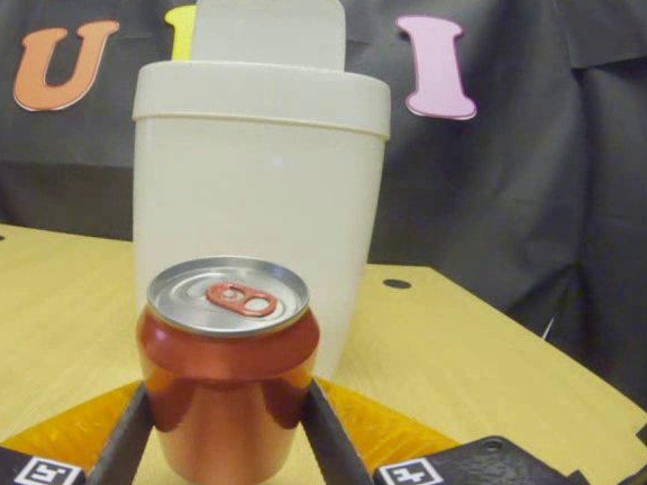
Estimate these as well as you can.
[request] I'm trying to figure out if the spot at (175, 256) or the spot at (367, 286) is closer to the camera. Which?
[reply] the spot at (175, 256)
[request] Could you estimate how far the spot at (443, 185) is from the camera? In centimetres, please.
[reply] approximately 78.0 centimeters
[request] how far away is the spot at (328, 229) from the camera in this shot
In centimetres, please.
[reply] approximately 25.8 centimeters
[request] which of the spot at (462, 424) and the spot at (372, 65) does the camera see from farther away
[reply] the spot at (372, 65)
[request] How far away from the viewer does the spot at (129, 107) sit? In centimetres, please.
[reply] approximately 67.1 centimeters
